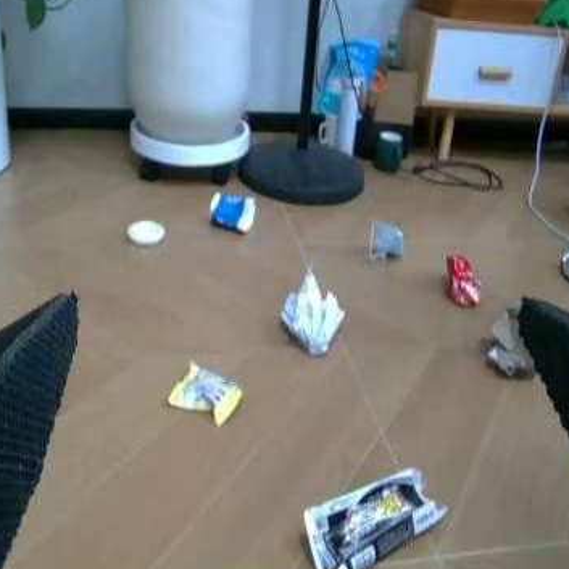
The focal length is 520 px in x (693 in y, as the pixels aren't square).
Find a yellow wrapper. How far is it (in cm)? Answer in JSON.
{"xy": [203, 392], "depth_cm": 90.2}
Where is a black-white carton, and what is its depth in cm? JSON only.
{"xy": [374, 519], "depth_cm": 71.0}
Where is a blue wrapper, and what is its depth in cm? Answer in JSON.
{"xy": [231, 213], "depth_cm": 140.4}
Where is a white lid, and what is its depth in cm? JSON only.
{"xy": [147, 232], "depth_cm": 133.4}
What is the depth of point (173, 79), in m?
1.49
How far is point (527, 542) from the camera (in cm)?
73.0
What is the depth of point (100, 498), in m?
0.74
